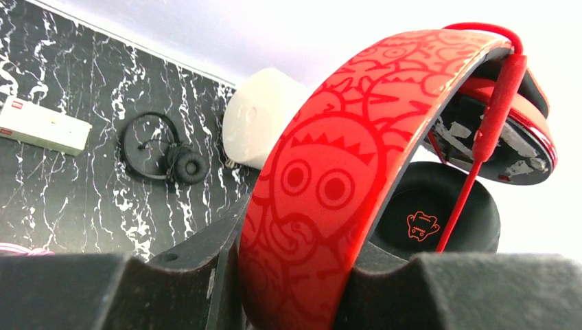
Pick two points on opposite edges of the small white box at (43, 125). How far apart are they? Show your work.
Actual size ~ 5.9 cm
Opposite edges: (37, 145), (49, 109)
Size in the image = sqrt((49 - 37)**2 + (145 - 109)**2) = 38 px
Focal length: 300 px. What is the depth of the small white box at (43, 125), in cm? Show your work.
Depth = focal length * actual size / size in the image = 300 * 5.9 / 38 = 46.6 cm
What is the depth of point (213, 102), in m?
0.827
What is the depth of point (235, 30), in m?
0.749
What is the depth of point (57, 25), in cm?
57.0
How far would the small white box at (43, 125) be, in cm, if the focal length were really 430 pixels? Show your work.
Depth = focal length * actual size / size in the image = 430 * 5.9 / 38 = 66.8 cm
